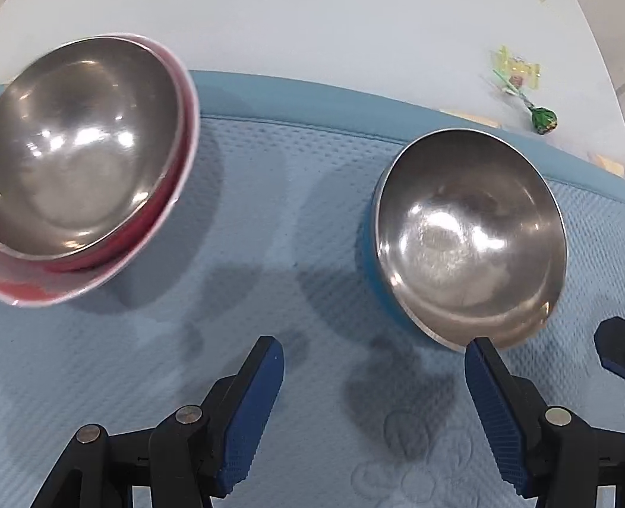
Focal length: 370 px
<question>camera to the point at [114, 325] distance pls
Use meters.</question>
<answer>The depth is 0.169 meters.</answer>
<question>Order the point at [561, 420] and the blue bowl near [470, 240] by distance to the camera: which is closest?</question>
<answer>The point at [561, 420] is the nearer one.</answer>
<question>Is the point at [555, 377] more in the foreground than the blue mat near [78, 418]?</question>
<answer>Nope.</answer>
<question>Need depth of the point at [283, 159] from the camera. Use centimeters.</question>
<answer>Approximately 20.2 centimeters.</answer>
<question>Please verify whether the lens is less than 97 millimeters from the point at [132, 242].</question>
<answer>Nope.</answer>
